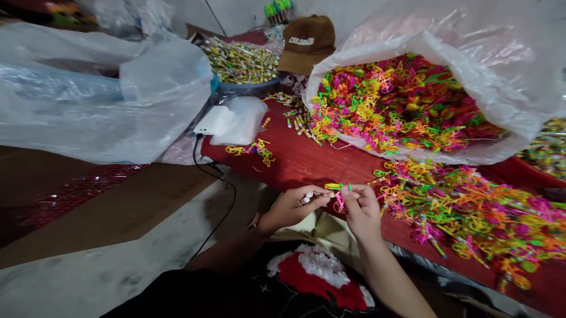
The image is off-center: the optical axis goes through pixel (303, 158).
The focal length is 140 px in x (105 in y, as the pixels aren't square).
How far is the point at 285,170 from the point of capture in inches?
16.44

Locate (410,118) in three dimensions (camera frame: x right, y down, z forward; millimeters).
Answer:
(395, -198, 513)

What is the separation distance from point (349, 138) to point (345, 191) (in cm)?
28.6

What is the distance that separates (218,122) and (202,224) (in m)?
0.841

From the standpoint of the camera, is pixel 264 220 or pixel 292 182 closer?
pixel 264 220

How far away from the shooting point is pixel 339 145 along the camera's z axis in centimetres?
50.3

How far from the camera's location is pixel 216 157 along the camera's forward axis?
1.387ft

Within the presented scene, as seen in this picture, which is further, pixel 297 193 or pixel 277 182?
pixel 277 182

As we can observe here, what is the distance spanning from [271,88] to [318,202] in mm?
592

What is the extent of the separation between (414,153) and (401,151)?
0.039m

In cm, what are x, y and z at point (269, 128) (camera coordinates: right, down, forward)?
(-12.0, -14.1, 49.4)

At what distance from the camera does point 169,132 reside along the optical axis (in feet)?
1.175

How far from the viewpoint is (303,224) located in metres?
0.439

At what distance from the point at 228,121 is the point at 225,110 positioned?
66 mm

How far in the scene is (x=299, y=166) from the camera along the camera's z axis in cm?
42.8

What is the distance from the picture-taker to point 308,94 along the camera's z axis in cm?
41.9

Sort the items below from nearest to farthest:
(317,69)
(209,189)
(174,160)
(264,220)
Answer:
(264,220)
(317,69)
(174,160)
(209,189)

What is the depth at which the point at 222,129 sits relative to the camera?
1.433 feet

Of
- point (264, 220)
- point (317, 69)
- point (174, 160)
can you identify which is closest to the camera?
point (264, 220)

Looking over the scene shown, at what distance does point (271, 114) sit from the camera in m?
0.541

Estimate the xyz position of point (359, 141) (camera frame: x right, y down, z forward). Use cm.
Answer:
(19.3, -7.9, 47.9)

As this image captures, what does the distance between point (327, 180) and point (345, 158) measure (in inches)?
4.75

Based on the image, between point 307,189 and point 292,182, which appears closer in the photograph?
point 307,189
